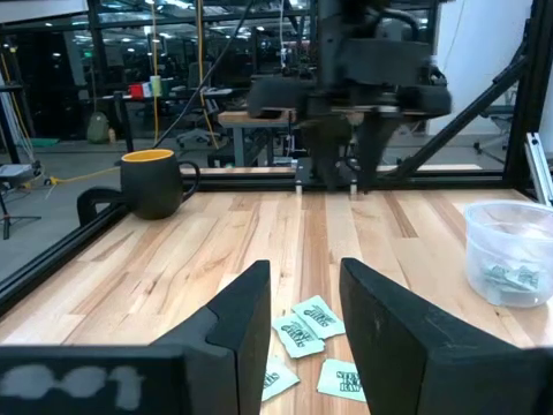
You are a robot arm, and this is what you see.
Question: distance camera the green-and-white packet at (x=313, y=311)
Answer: 38.6 centimeters

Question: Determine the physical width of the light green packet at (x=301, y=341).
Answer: 3.0 centimeters

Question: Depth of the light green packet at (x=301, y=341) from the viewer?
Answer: 34.5 centimeters

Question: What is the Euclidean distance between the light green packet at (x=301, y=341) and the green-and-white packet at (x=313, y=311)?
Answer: 4.7 centimeters

